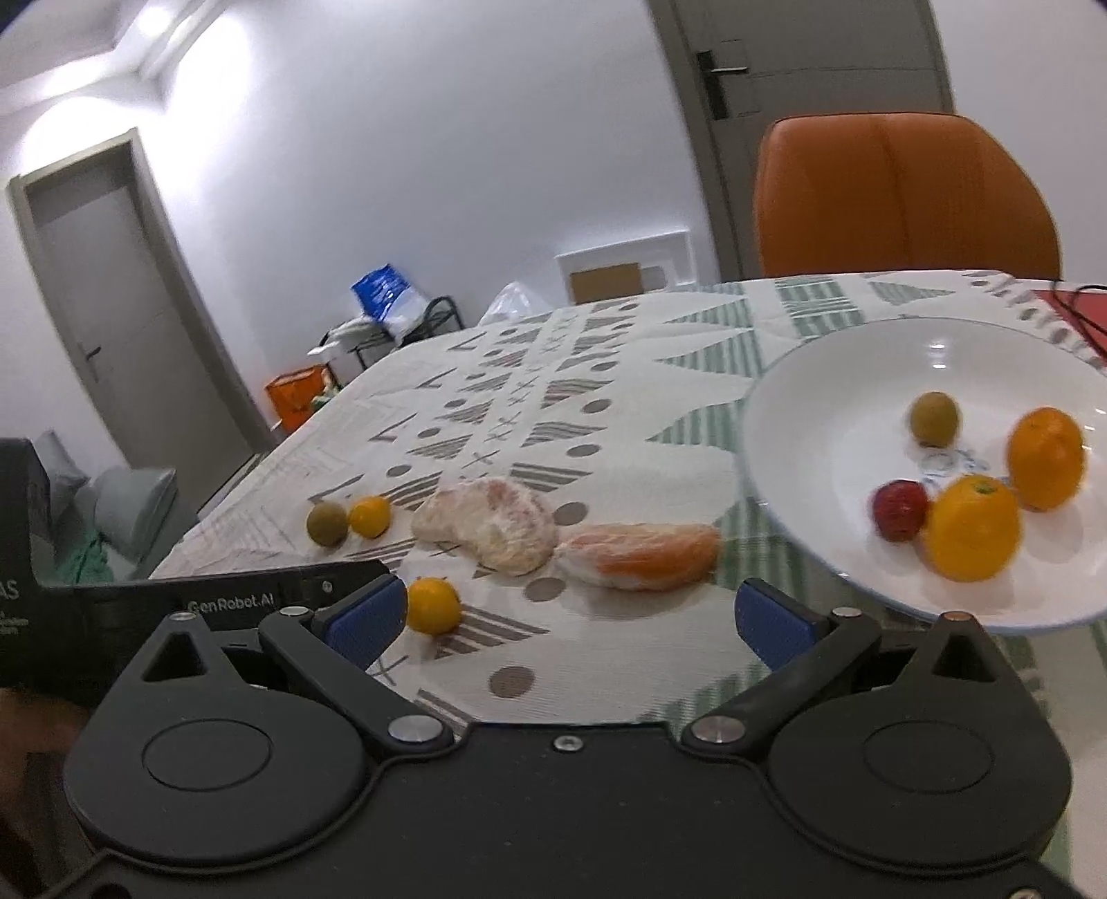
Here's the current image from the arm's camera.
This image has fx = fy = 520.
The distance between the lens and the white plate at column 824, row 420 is 22.7 centimetres.
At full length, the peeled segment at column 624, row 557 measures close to 6.6 centimetres.
